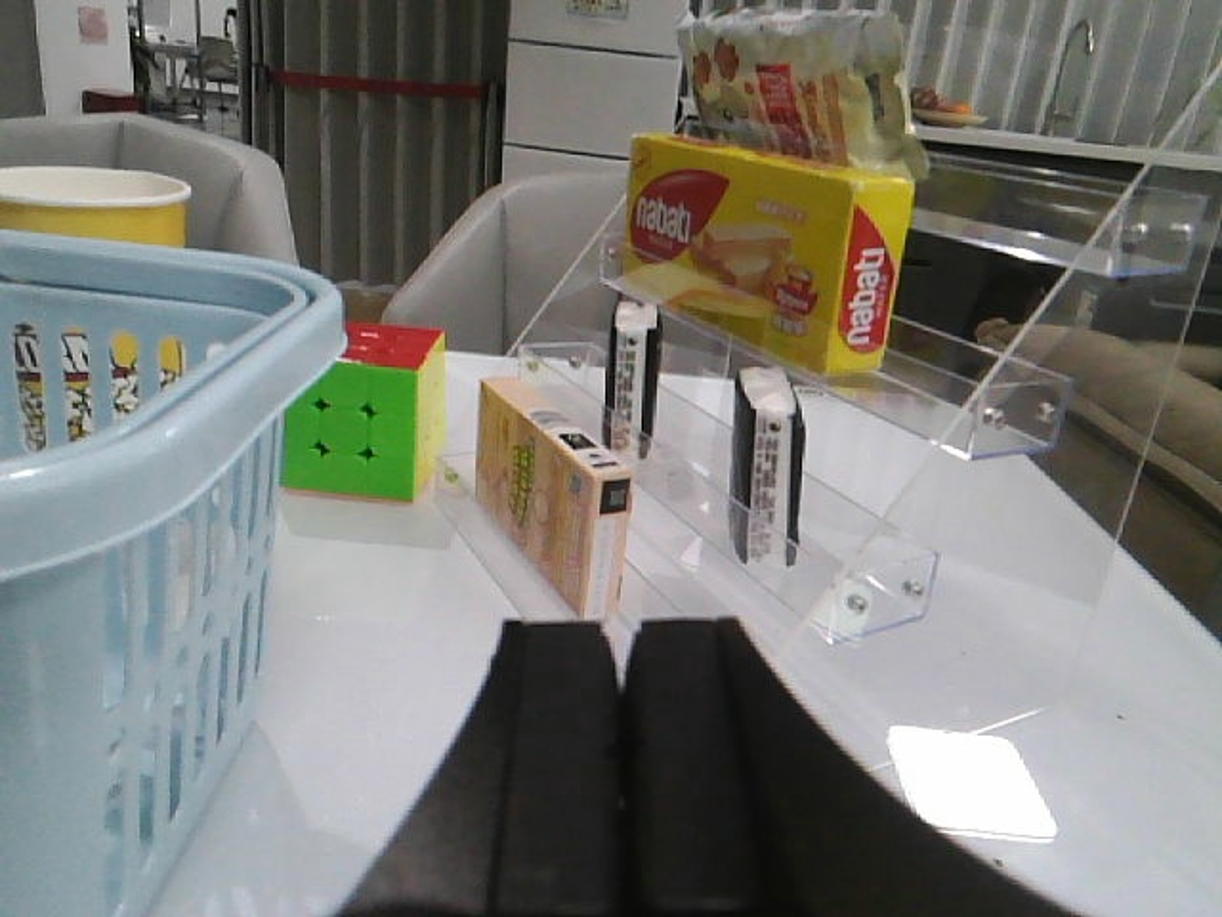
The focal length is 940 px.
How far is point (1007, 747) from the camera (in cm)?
43.6
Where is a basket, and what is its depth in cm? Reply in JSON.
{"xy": [138, 463], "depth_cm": 20.5}
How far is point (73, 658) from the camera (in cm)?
21.9
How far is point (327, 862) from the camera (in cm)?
33.9
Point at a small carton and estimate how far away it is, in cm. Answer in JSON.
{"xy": [558, 491], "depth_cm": 49.4}
